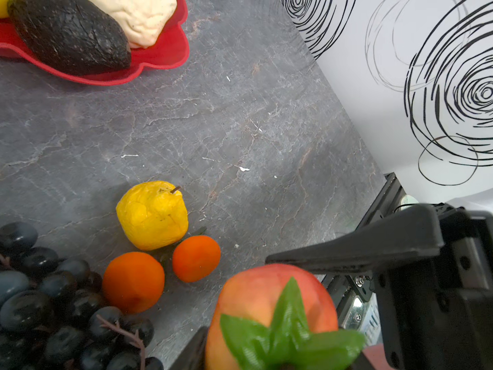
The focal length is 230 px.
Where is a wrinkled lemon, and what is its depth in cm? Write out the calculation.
Position in the image: (151, 209)
Edge pixels: (142, 183), (162, 246)
Size in the image = sqrt((162 - 142)^2 + (246 - 183)^2) = 66 px
Physical size: about 5.2 cm
Depth = focal length * physical size / size in the image = 230 * 5.2 / 66 = 18.1 cm
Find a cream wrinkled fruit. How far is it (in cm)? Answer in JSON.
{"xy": [142, 17], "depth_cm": 23.0}
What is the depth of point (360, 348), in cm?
6.7
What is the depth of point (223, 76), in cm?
35.5
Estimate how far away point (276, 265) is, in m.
0.09
